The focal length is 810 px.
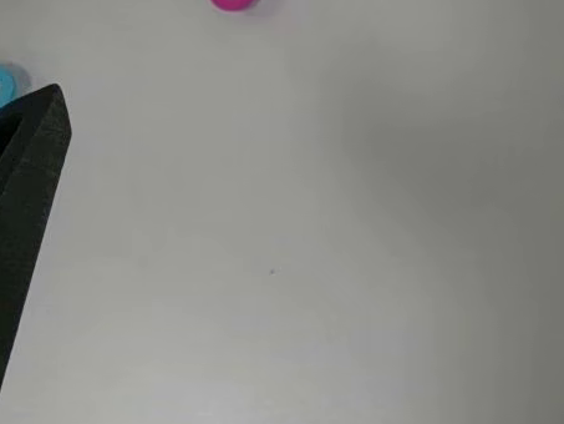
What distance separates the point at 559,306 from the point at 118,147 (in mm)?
187

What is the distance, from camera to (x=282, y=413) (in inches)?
12.69

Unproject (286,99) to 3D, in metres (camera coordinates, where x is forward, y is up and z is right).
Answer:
(0.331, 0.047, 0.002)

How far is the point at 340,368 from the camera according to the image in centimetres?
32.2

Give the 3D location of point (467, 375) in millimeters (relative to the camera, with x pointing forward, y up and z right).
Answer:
(318, -63, 72)

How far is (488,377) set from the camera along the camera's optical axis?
12.48 inches

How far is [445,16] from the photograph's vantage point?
0.329 meters

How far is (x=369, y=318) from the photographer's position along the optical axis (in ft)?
1.057

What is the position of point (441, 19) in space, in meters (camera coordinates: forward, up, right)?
(0.329, 0.080, 0.066)

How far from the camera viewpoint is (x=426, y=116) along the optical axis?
1.071 feet

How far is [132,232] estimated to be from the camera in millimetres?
333

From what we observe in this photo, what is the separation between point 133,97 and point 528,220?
0.551 feet

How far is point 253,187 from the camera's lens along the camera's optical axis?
0.330 m

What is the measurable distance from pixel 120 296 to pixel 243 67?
0.343 feet

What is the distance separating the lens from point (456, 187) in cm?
32.3

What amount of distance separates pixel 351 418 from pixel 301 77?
136mm

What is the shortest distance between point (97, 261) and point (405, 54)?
151 mm

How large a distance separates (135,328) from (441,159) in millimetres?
140
